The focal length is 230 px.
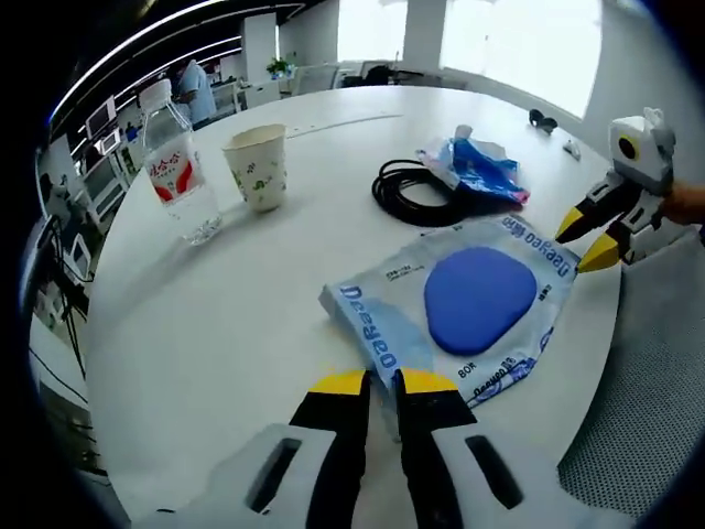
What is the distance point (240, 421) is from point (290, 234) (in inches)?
6.45

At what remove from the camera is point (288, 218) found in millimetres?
221

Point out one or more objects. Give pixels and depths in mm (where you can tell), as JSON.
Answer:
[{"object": "white round table", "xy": [221, 320], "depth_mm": 150}, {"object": "blue plastic bag", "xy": [479, 176], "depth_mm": 240}, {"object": "black cable coil", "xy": [423, 194]}, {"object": "paper cup", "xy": [258, 165], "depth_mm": 180}, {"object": "water bottle", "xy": [176, 165]}]

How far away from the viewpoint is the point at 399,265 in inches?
6.92

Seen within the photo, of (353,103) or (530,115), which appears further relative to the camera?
(530,115)

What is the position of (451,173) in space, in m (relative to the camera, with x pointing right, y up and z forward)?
(0.076, 0.098, 0.210)

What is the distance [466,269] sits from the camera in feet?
0.571

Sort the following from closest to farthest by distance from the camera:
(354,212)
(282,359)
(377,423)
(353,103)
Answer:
1. (377,423)
2. (282,359)
3. (354,212)
4. (353,103)

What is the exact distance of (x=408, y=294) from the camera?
16.0 cm

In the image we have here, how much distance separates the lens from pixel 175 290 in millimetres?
162

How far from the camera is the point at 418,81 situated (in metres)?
1.894

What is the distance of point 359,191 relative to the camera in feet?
0.828

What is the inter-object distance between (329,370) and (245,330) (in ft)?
0.230

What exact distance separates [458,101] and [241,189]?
980 millimetres

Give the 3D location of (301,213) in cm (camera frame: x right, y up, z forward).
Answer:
(-7.6, 6.0, 22.6)

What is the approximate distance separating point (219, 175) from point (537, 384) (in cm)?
46.9

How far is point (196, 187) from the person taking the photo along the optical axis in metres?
0.157

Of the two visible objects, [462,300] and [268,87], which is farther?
[268,87]
